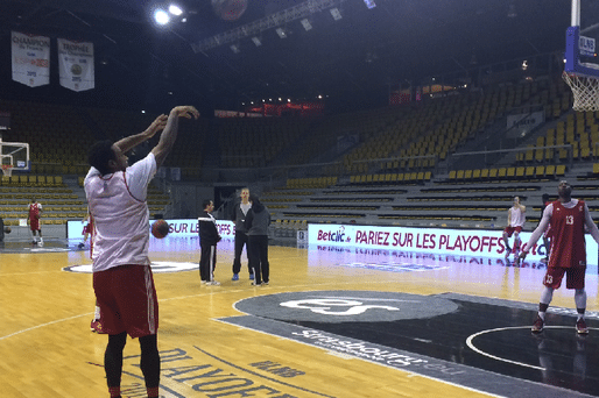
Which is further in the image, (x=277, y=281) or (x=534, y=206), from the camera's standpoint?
(x=534, y=206)

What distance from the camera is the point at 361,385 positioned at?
190 inches

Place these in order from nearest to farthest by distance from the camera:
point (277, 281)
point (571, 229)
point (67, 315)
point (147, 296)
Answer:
point (147, 296), point (571, 229), point (67, 315), point (277, 281)

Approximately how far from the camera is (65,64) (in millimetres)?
23599

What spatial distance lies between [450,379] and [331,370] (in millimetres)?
994

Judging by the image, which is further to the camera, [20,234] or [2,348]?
[20,234]

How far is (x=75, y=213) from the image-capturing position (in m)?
27.2

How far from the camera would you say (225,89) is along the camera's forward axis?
33.9m

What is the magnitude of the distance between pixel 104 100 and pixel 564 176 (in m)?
24.3

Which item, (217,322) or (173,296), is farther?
(173,296)

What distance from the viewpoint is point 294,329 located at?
275 inches

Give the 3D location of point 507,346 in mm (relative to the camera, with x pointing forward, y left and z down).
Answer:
(6131, -2072, 1468)

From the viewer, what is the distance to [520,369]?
17.2ft

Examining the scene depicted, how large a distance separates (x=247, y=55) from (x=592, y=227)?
23.3 metres

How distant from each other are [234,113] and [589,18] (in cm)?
2897

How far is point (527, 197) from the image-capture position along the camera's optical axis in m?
20.0

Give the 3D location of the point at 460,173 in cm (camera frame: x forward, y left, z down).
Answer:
(2356, -615, -95)

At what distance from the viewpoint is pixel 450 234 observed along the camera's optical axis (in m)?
18.2

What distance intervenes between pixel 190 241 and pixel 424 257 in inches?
395

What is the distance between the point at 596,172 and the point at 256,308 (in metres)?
14.7

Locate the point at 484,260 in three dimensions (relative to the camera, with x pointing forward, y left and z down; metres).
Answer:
(16.07, -4.81, 1.59)

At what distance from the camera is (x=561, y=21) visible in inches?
898

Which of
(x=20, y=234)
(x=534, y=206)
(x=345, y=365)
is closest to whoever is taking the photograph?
(x=345, y=365)
